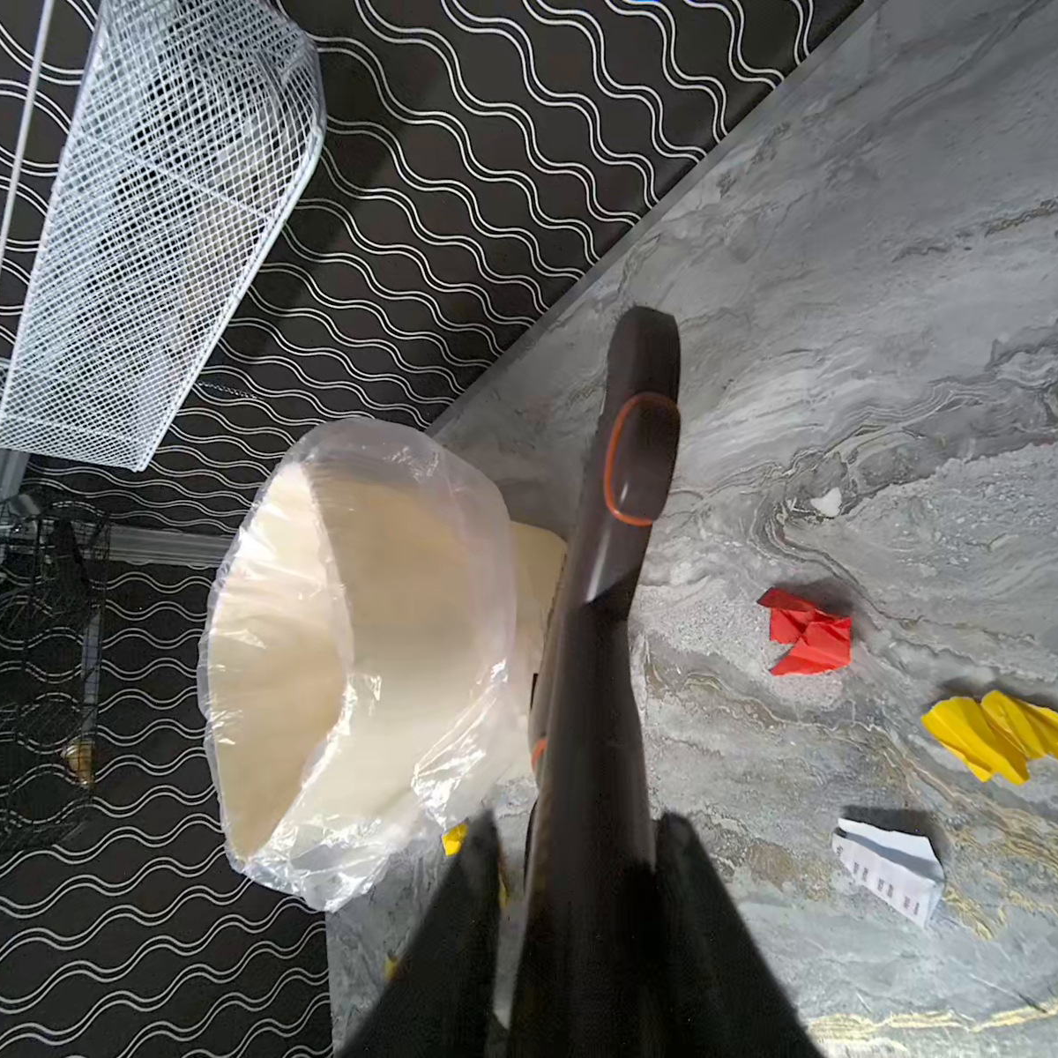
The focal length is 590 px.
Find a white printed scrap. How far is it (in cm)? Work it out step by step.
Location: (889, 861)
Edges: (870, 890), (910, 834)
Apparent size = √((910 - 870)² + (890 - 834)²) = 69 px
Real size ≈ 4.2 cm
Depth = focal length · real size / apparent size = 590 · 4.2 / 69 = 35.9 cm
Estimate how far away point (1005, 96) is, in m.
0.379
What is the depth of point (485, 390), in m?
0.718
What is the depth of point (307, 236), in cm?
55.7
